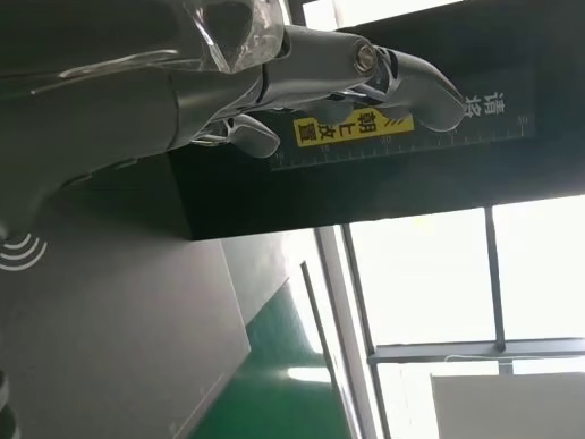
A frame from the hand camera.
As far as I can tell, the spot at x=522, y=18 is 29.1 cm from the camera.
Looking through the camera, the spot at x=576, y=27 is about 28.4 cm away.
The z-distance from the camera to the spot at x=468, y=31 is 30.2 cm.
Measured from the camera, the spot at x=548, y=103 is 30.2 cm away.
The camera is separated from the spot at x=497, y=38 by 29.8 cm.
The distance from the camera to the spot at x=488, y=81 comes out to 30.8 cm.
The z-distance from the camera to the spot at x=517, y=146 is 31.6 cm.
